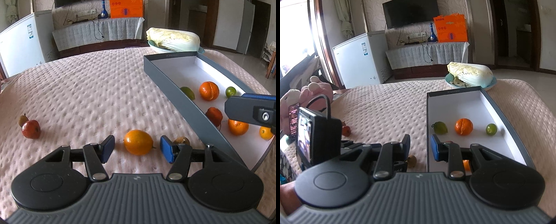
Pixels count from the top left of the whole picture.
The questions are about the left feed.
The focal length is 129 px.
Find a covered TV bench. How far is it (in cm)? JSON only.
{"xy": [98, 32], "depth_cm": 137.8}
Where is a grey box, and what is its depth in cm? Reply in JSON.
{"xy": [174, 89], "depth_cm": 20.1}
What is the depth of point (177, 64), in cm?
31.7
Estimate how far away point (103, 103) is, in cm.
22.8
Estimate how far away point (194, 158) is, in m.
0.090
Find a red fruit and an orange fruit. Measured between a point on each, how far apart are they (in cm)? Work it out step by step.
Red fruit: pixel (31, 129), depth ≈ 15.3 cm
Orange fruit: pixel (138, 142), depth ≈ 14.3 cm
Difference in the image plane ≈ 17.2 cm
Depth difference = 15.3 − 14.3 = 1.0 cm
Distance = √(difference in the image plane² + depth difference²) = √(17.2² + 1.0²) = 17.2 cm
